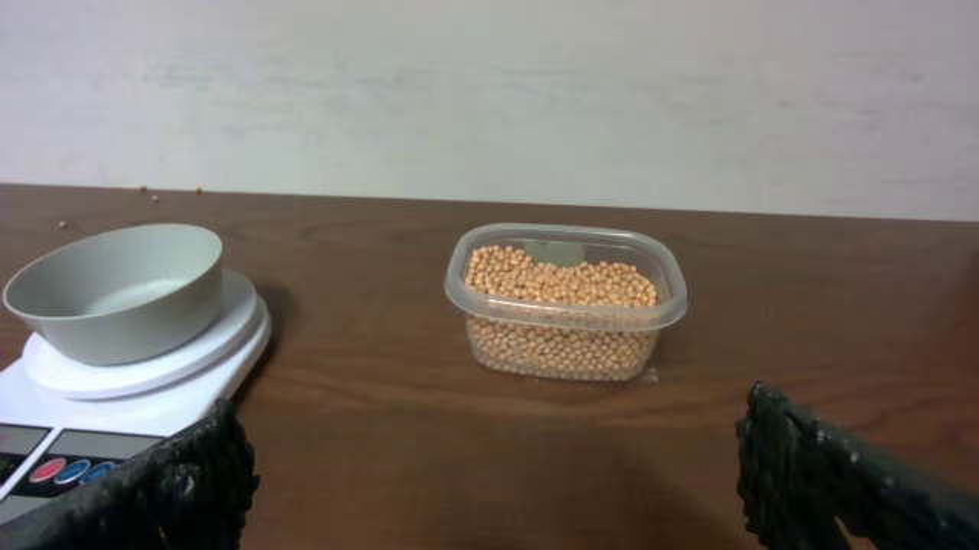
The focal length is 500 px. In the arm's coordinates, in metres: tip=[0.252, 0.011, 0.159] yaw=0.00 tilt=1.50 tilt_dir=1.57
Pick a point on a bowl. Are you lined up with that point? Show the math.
Bowl: at (127, 265)
Spot straight below the gripper: below the picture
Offset right in the picture ≈ -0.262 m
Offset up in the picture ≈ 0.250 m
Picture right, in the arm's axes = (cos(yaw), sin(yaw)) = (cos(0.00), sin(0.00)) = (1.000, 0.000)
Picture up, in the arm's axes = (-sin(yaw), cos(yaw)) = (0.000, 1.000)
Move = offset right × picture right + offset up × picture up = -0.262 × (1.000, 0.000) + 0.250 × (0.000, 1.000) = (-0.262, 0.250) m
Target = tip + move = (0.252, 0.011) + (-0.262, 0.250) = (-0.010, 0.261) m
Length of the move = √((-0.262)² + 0.250²) = 0.362 m
Lined up (within 0.02 m)? 0.362 ≥ 0.02, so no
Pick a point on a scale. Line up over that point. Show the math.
Scale: at (86, 413)
Spot straight below the gripper: below the picture
Offset right in the picture ≈ -0.235 m
Offset up in the picture ≈ 0.146 m
Picture right, in the arm's axes = (cos(yaw), sin(yaw)) = (cos(0.00), sin(0.00)) = (1.000, 0.000)
Picture up, in the arm's axes = (-sin(yaw), cos(yaw)) = (0.000, 1.000)
Move = offset right × picture right + offset up × picture up = -0.235 × (1.000, 0.000) + 0.146 × (0.000, 1.000) = (-0.235, 0.146) m
Target = tip + move = (0.252, 0.011) + (-0.235, 0.146) = (0.017, 0.157) m
Length of the move = √((-0.235)² + 0.146²) = 0.277 m
Lined up before the move (within 0.02 m)? 0.277 ≥ 0.02, so no
